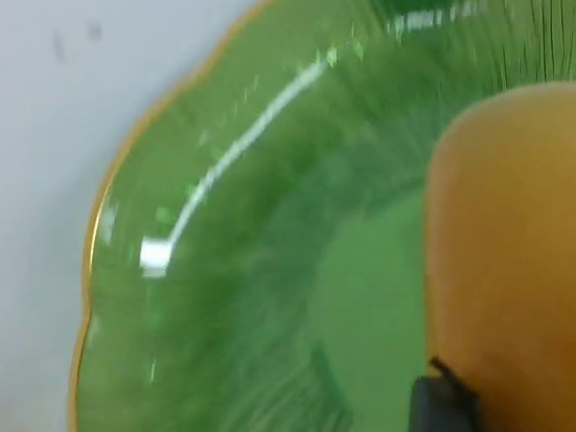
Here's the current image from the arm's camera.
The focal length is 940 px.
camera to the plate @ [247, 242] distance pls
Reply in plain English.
Measured from the camera, the plate @ [247, 242] is 32.3 centimetres away.
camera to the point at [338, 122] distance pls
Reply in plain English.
Measured from the camera, the point at [338, 122] is 33.3 centimetres away.
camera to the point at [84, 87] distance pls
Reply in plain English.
Measured from the camera, the point at [84, 87] is 39.0 centimetres away.
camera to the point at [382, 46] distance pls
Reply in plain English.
Measured from the camera, the point at [382, 46] is 33.0 centimetres away.
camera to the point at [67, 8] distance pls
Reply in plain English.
Measured from the camera, the point at [67, 8] is 41.2 centimetres away.
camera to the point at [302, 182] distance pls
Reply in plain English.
Measured from the camera, the point at [302, 182] is 32.8 centimetres away.
